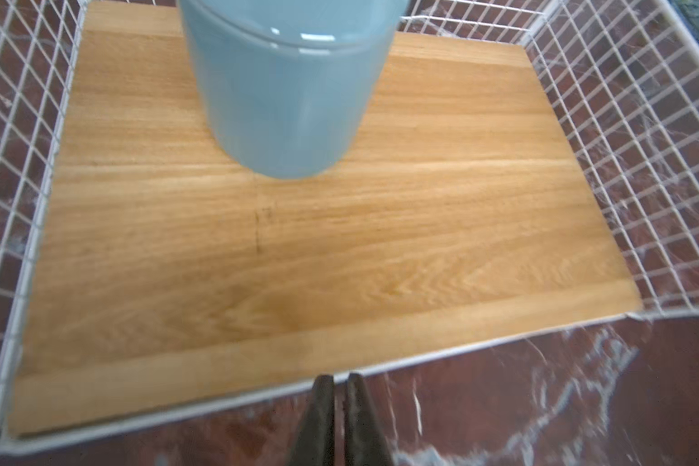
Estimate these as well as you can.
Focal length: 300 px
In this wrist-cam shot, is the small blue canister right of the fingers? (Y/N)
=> N
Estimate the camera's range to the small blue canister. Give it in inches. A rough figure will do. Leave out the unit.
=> 3
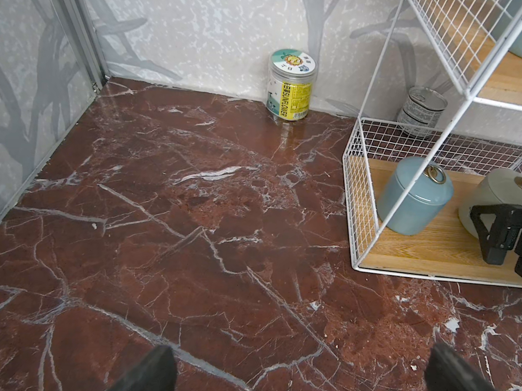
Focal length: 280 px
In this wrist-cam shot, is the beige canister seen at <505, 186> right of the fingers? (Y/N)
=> Y
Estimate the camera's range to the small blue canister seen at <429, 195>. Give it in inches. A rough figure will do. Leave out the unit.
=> 13
